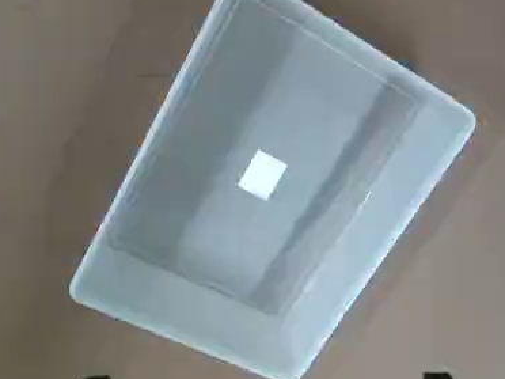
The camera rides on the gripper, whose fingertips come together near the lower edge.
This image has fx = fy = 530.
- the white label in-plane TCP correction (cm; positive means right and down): -3.4, -2.8
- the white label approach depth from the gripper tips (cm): 40.5
